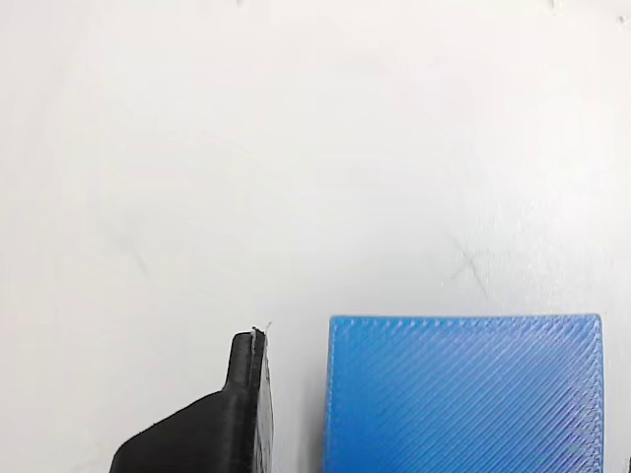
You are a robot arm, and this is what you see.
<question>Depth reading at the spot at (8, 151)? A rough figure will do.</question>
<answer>approximately 22 cm</answer>
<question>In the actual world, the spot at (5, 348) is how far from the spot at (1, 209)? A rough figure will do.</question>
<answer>approximately 5 cm</answer>
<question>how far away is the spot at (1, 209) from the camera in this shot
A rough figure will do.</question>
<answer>approximately 21 cm</answer>
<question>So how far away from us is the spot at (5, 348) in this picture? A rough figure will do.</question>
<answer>approximately 19 cm</answer>
